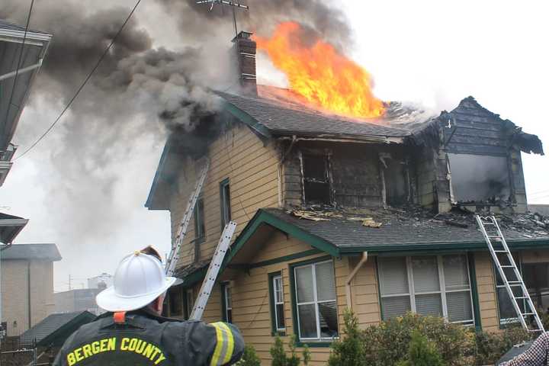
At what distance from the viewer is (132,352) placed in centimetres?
271

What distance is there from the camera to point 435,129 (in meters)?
14.5

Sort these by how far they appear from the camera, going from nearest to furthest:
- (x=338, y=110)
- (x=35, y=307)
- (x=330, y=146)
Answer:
(x=330, y=146)
(x=338, y=110)
(x=35, y=307)

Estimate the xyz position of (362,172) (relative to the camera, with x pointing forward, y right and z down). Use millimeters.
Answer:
(14219, 2108, -246)

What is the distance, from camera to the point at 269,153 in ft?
45.8

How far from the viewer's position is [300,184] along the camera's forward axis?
1355 centimetres

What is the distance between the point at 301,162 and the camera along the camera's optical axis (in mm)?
13641

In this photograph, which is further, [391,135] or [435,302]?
[391,135]

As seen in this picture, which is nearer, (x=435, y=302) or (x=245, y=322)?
(x=435, y=302)

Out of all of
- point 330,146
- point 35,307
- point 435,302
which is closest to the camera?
point 435,302

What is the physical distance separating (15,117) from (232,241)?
607 centimetres

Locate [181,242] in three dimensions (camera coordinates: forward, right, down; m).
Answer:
(15.62, -2.46, 1.57)

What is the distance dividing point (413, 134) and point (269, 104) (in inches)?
157

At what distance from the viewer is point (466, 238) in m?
11.8

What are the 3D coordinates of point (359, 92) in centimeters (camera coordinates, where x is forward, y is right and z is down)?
(1825, 261, -278)

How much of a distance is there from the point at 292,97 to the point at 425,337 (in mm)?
11953

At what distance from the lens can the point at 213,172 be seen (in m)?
16.9

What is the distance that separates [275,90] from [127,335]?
1708cm

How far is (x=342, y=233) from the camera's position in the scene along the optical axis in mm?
11094

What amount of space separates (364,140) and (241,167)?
3.39m

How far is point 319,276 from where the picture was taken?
468 inches

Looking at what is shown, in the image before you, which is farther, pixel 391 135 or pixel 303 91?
pixel 303 91

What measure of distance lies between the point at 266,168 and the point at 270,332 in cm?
378
